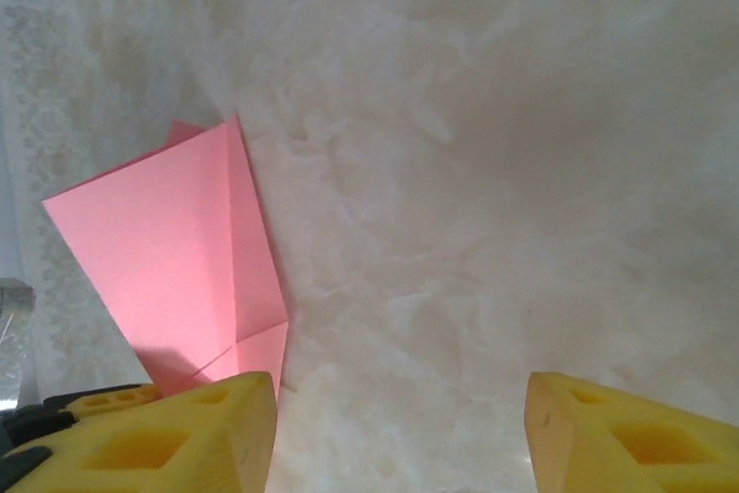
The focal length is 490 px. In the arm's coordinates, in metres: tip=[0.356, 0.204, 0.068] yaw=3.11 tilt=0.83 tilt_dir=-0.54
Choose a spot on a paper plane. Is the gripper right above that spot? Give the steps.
Paper plane: at (176, 258)
Going straight down, the gripper lands at: (542, 327)
Offset right in the image ≈ -0.165 m
Offset up in the image ≈ 0.004 m
Image right, in the arm's axes = (cos(yaw), sin(yaw)) = (cos(3.11), sin(3.11)) = (-1.000, 0.032)
Image up, in the arm's axes = (-sin(yaw), cos(yaw)) = (-0.032, -1.000)
Move = offset right * image right + offset up * image up = -0.165 * (-1.000, 0.032) + 0.004 * (-0.032, -1.000) = (0.165, -0.009) m
New position = tip + move = (0.356, 0.204) + (0.165, -0.009) = (0.521, 0.195) m
Length of the move = sqrt(0.165^2 + (-0.009)^2) = 0.165 m
Lined up (within 0.02 m)? 0.165 >= 0.02, so no
